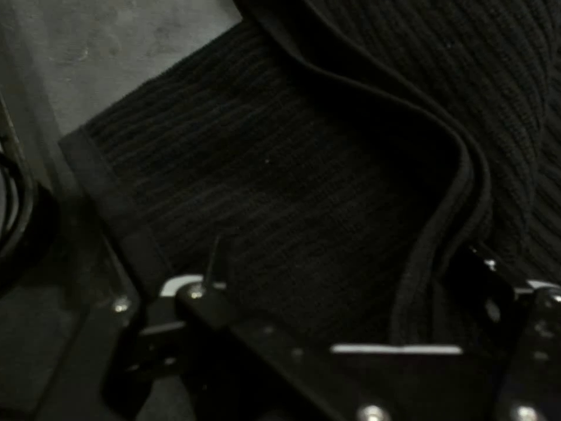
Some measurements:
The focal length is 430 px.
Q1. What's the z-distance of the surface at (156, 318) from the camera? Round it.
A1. roughly 0.11 m

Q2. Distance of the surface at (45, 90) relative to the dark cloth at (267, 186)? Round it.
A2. roughly 0.14 m

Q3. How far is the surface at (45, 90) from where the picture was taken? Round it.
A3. roughly 0.23 m

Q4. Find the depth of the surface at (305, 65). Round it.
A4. roughly 0.19 m

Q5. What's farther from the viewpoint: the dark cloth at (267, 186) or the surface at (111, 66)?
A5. the surface at (111, 66)

